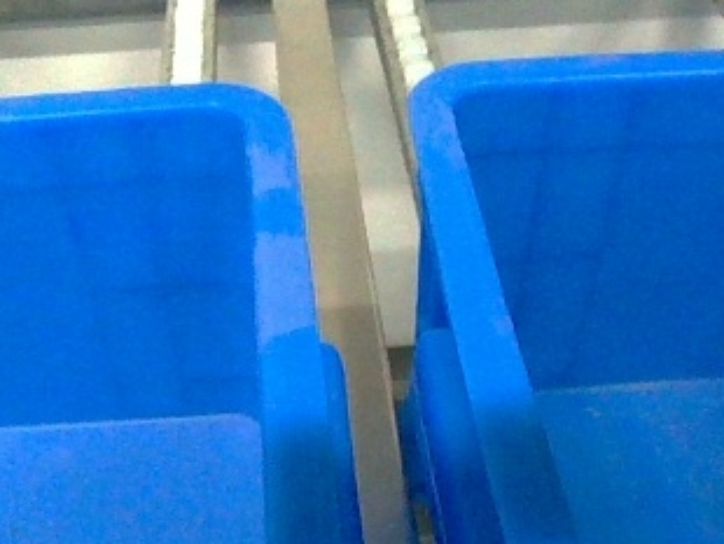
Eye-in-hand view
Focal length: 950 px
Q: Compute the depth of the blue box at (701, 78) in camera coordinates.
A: approximately 337 millimeters
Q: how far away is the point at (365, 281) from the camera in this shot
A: approximately 454 millimeters
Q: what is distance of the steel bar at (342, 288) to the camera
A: approximately 447 millimeters
